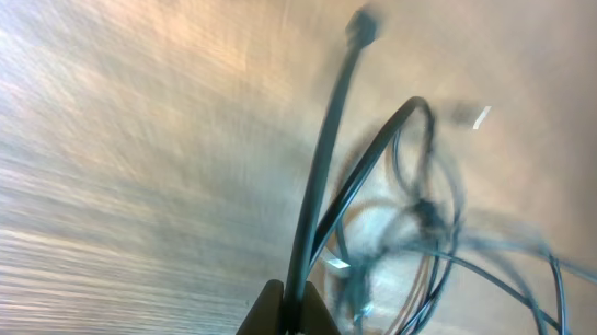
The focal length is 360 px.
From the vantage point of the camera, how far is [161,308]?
152 mm

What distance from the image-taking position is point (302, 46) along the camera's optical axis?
0.175 meters

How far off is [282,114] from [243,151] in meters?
0.027

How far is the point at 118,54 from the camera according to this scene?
0.130 m

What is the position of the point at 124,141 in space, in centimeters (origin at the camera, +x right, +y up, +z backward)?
(-6.7, 1.0, -13.5)

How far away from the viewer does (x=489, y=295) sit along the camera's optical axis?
325mm

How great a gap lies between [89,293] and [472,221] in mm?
272

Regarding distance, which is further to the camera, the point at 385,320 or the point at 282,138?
the point at 385,320

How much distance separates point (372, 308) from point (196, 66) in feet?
0.597

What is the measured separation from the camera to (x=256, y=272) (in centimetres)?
17.8

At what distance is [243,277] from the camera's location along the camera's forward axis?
0.174 metres

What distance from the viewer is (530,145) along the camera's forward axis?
0.330m

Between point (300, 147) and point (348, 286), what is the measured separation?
92 mm

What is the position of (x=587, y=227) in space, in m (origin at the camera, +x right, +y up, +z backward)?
(0.374, -0.077, -0.459)

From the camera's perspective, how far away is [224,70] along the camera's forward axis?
15.4 centimetres

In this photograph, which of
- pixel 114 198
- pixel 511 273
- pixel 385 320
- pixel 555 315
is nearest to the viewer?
pixel 114 198

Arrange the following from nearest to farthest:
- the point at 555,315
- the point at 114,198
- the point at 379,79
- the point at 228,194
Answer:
the point at 114,198 → the point at 228,194 → the point at 379,79 → the point at 555,315

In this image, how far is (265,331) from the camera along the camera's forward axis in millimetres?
65

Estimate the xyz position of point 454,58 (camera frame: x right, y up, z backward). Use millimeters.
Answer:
(107, 75, -245)

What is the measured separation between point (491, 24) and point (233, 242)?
24.4cm

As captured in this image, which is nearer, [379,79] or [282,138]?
[282,138]

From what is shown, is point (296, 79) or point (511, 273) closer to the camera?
point (296, 79)
